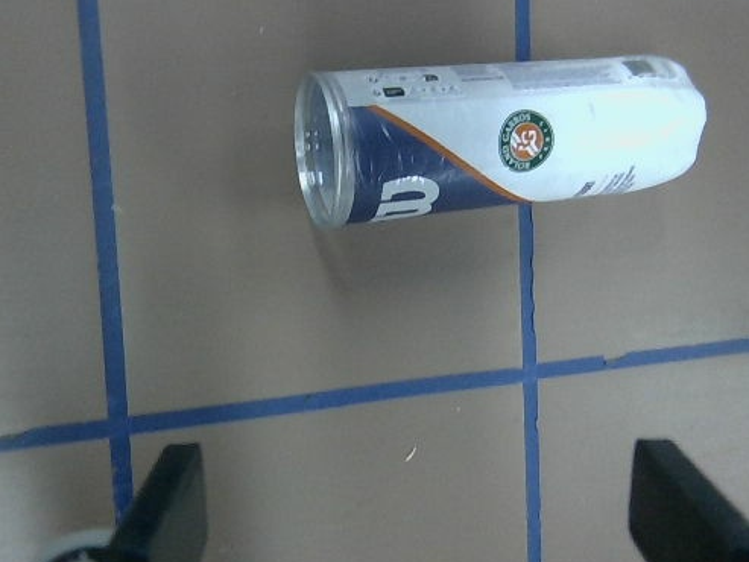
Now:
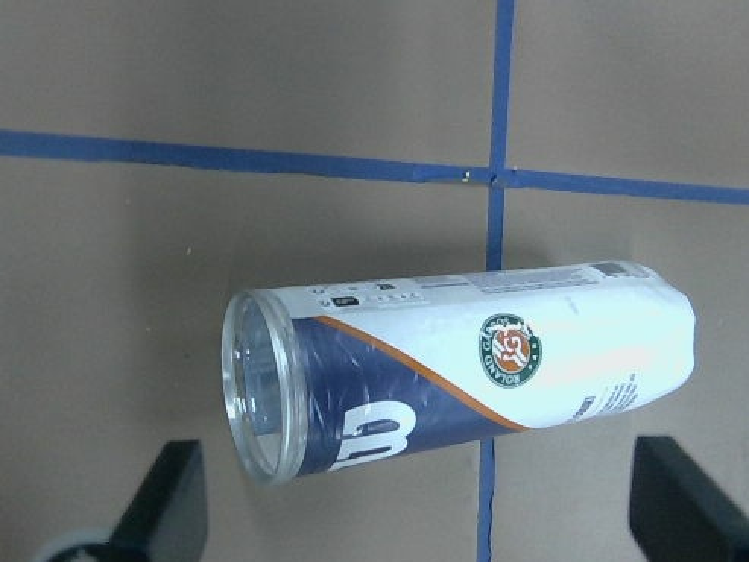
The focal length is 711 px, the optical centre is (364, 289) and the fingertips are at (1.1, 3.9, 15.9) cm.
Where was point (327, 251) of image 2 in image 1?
[378, 37]
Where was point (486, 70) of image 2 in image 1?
out of view
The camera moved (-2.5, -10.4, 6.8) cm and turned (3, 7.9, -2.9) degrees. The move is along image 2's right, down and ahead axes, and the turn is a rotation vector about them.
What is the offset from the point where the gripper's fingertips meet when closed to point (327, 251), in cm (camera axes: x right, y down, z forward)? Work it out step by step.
Same point in image 1: (378, 37)
Lens distortion: small
Without the rotation = (378, 37) rotated by (-3, -7.9, 2.9) degrees = (292, 75)
Shift in y = 75 - 251 = -176 px
Pixels from centre = 75 - 289 = -214 px
Depth = (focal length · move down - pixels from centre · move ahead) / shift = (711 · (-10.4) - (-214) · 6.8) / (-176) = (-7394.4 - (-1455.2)) / (-176) = -5939.2 / (-176) = 33.7 cm
Right of the camera = (x - centre x) · depth / focal length = (327 - 364) · 33.7 / 711 = -1.8 cm
Down from the camera = (y - centre y) · depth / focal length = (251 - 289) · 33.7 / 711 = -1.8 cm
From the fingertips = (right, down, depth) - fingertips = (-1.8, -1.8, 33.7) - (1.1, 3.9, 15.9) = (-2.9, -5.7, 17.8) cm
Between the fingers? no
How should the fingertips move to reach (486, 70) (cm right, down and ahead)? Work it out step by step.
Same point in image 1: out of view, so can't triangulate
Depth by eye ≈ 36.4 cm
Right of the camera = (x - centre x) · depth / focal length = (486 - 364) · 36.4 / 711 = 6.2 cm
Down from the camera = (y - centre y) · depth / focal length = (70 - 289) · 36.4 / 711 = -11.2 cm
From the fingertips = (right, down, depth) - fingertips = (6.2, -11.2, 36.4) - (1.1, 3.9, 15.9) = (5.1, -15.1, 20.5) cm
Between the fingers? no
